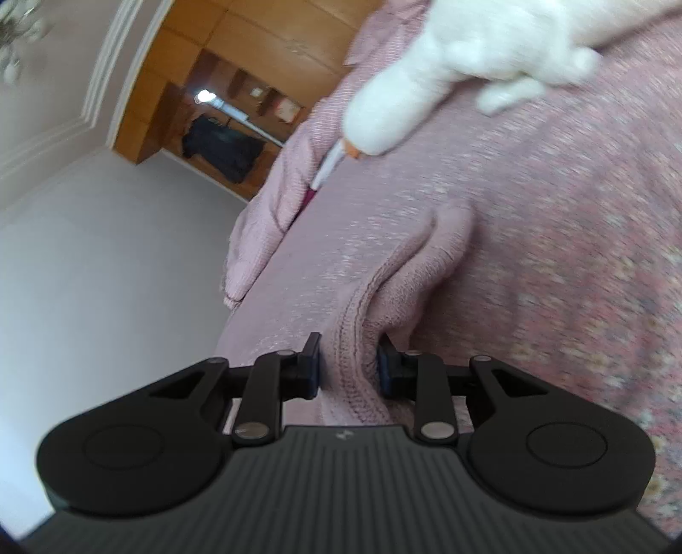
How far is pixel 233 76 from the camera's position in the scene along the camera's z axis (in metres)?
2.701

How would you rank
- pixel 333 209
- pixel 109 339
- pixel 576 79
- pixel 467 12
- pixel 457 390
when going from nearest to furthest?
pixel 457 390 < pixel 576 79 < pixel 467 12 < pixel 333 209 < pixel 109 339

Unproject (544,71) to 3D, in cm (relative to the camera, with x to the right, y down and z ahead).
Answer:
(18.1, -17.7, 20.8)

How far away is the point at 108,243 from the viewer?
85.25 inches

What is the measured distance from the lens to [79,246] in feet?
6.307

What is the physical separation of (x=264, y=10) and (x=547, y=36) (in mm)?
2804

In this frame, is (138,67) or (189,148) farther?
(189,148)

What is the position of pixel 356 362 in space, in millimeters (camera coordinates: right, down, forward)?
(4, 36, 112)

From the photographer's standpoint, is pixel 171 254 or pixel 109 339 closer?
pixel 109 339

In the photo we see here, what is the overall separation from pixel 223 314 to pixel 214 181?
1.952 meters

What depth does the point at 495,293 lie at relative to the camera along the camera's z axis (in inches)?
7.43

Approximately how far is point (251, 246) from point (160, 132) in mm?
3022

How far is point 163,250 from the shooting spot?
2540 millimetres

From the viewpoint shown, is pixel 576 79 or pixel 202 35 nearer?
pixel 576 79

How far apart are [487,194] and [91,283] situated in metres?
2.625

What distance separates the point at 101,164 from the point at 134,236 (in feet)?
3.764

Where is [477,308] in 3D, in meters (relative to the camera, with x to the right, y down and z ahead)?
(0.087, 0.029, 0.196)

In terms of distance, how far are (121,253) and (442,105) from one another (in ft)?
8.908

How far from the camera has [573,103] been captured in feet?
0.632

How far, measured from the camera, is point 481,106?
311mm

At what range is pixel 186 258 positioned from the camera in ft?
8.739

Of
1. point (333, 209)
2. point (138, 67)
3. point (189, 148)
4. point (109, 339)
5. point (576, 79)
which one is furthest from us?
point (189, 148)

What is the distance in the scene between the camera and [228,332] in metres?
1.105
